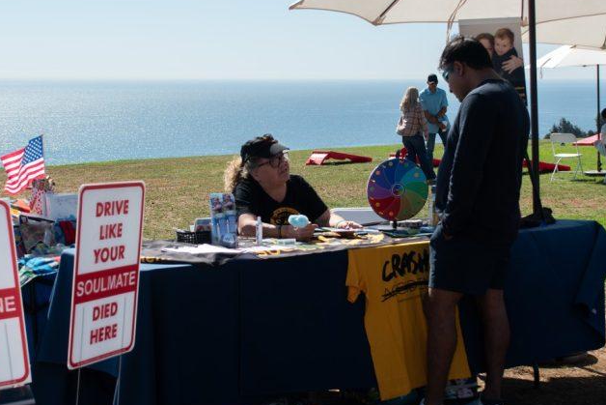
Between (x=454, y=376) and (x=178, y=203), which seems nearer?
(x=454, y=376)

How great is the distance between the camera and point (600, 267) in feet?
16.2

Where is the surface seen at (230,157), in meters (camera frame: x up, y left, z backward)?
(1.19, 1.91, -22.46)

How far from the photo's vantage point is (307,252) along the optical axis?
4124 mm

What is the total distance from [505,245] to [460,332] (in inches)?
25.5

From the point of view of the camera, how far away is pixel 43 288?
4.29m

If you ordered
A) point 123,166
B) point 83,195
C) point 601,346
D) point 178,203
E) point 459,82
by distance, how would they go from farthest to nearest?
1. point 123,166
2. point 178,203
3. point 601,346
4. point 459,82
5. point 83,195

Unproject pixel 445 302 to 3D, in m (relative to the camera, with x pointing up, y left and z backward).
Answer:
(-0.49, -0.70, -4.18)

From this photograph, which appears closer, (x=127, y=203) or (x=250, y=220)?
(x=127, y=203)

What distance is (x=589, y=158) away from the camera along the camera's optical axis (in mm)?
19762

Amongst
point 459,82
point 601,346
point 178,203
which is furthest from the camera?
point 178,203

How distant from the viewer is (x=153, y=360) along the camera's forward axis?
12.4ft

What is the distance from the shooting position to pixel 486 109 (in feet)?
12.9

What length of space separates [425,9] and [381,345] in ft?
10.1

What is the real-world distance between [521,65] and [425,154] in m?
8.17

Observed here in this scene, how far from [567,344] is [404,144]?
926cm

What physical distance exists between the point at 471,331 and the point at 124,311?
1968mm

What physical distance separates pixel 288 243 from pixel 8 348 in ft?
5.85

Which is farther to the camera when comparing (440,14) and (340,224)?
(440,14)

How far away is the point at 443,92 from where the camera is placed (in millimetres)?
14097

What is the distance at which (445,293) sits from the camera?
4.15 meters

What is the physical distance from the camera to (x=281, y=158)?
502 centimetres

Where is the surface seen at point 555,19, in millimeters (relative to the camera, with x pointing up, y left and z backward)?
(1384, -1915, -6479)
